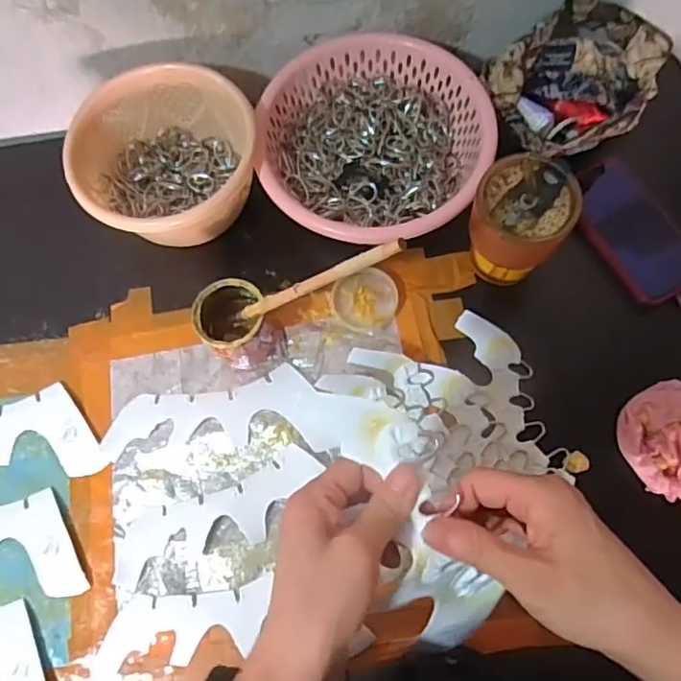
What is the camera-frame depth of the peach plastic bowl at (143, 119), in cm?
54.2
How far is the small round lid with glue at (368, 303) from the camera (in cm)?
55.6
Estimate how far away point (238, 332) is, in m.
0.49
